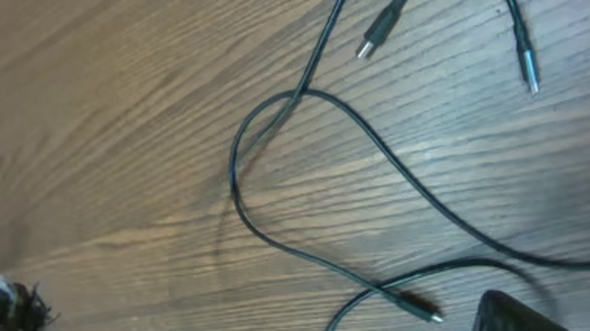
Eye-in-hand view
Operator: In this picture, how far from the camera is the point at (x=564, y=94)?
Robot: 31.1 cm
Operator: Find the depth of the point at (x=500, y=85).
Robot: 32.5 cm
Operator: How far back from the lens is the point at (x=545, y=170)?
Robot: 32.1 cm
